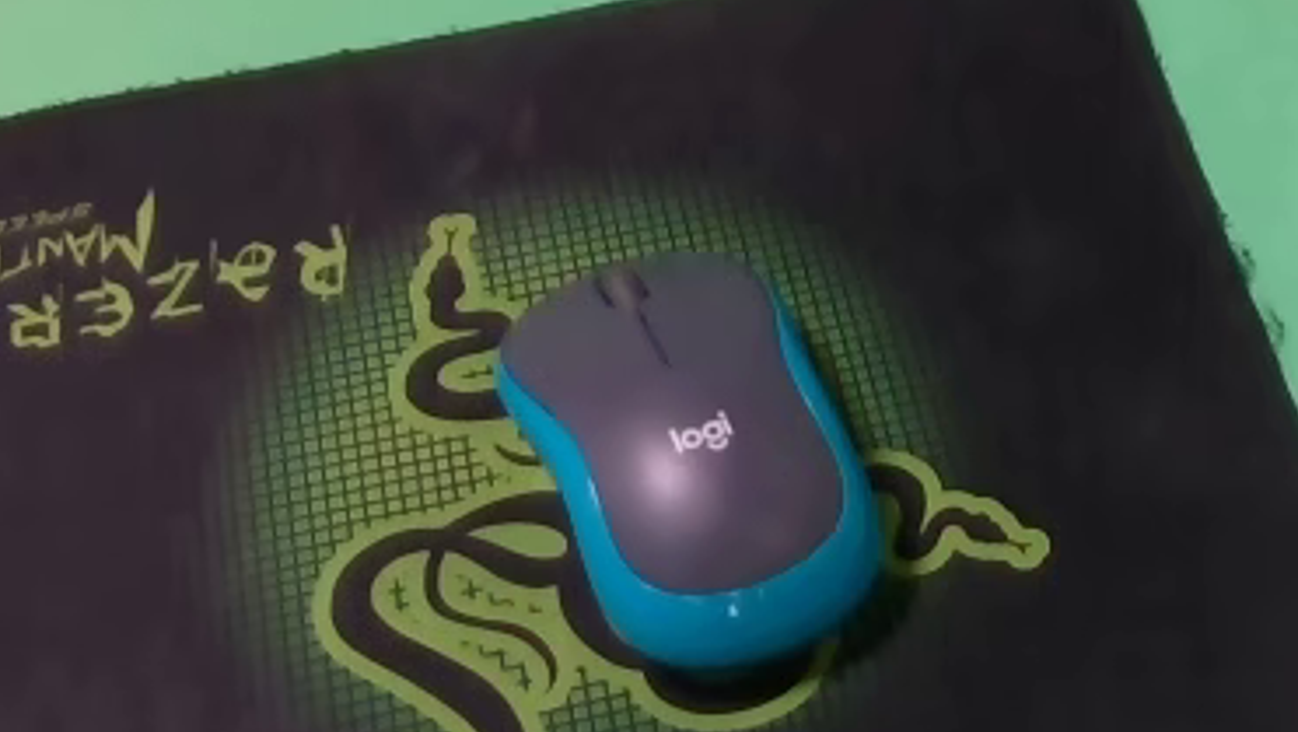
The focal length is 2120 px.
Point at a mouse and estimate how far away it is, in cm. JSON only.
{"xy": [659, 383], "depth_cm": 37.3}
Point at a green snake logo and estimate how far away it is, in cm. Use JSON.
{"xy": [456, 604], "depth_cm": 39.1}
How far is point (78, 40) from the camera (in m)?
0.478
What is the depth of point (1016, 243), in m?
0.428
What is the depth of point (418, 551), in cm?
39.8
